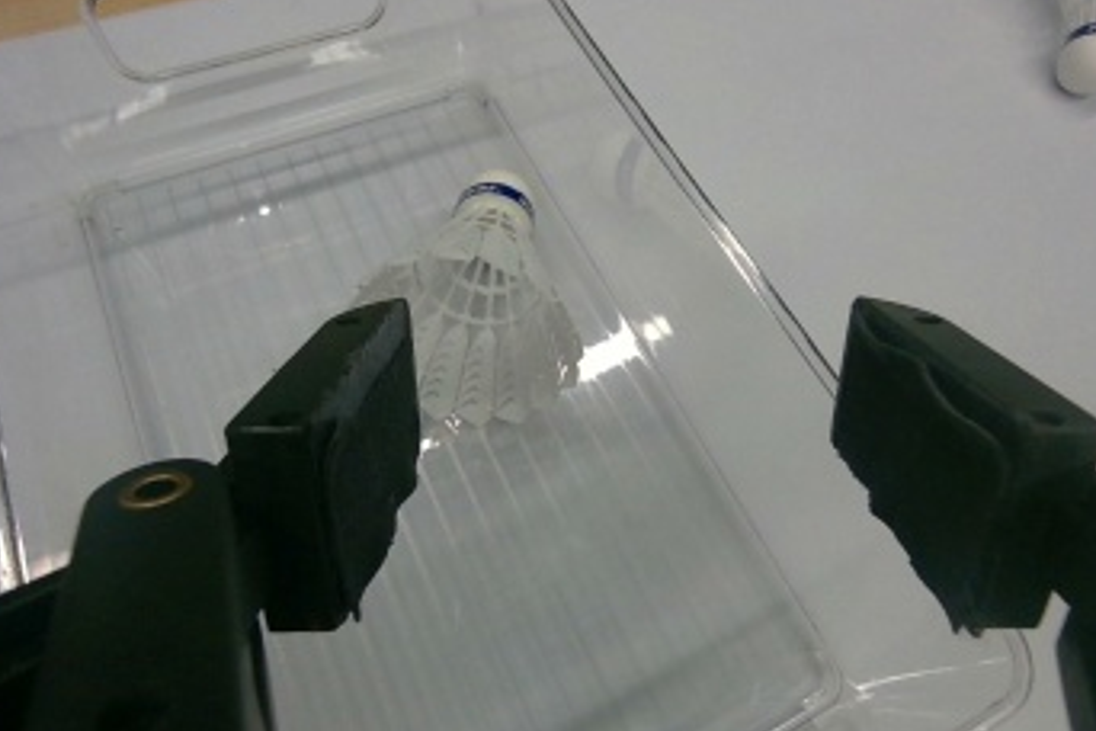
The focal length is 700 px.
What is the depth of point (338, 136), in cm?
26.3
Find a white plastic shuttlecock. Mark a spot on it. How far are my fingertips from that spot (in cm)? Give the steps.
Where the fingertips would meet: at (610, 345), depth: about 10.8 cm
White plastic shuttlecock: at (498, 341), depth: about 22.2 cm
Ahead = object depth - fingertip depth = 22.2 - 10.8 = 11.4 cm
Right of the fingertips: about -3.1 cm
Down from the fingertips: about -0.6 cm
Distance = sqrt(ahead^2 + right^2 + down^2) = sqrt(11.4^2 + (-3.1)^2 + (-0.6)^2) = 11.8 cm
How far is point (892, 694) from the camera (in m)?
0.192
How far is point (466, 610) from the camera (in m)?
0.191
